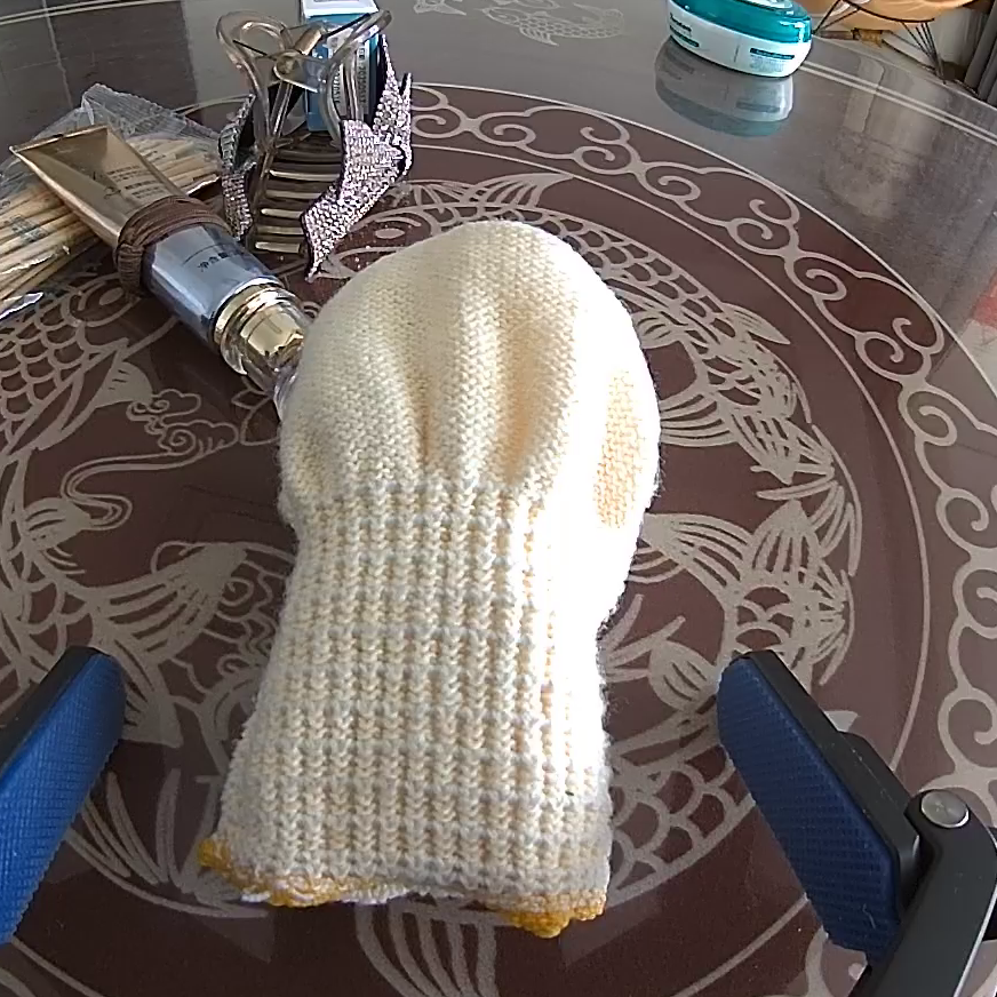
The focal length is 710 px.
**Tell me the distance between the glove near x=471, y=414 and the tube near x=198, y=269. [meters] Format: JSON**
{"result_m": 0.080}

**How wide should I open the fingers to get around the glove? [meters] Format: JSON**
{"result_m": 0.045}

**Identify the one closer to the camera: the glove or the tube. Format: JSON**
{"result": "glove"}

